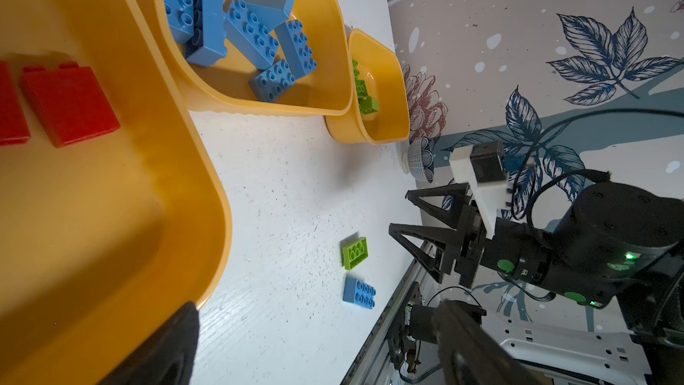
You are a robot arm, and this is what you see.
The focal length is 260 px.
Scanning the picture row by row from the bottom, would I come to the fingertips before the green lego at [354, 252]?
Yes.
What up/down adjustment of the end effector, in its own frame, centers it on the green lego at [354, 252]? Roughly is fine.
0.21 metres down.
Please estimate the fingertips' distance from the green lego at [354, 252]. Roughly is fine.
~0.32 metres.
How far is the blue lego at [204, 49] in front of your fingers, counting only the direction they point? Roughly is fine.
~0.17 metres.
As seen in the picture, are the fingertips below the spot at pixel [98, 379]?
No.
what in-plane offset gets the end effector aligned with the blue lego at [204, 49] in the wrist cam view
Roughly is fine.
0.09 metres to the left / 0.07 metres up.
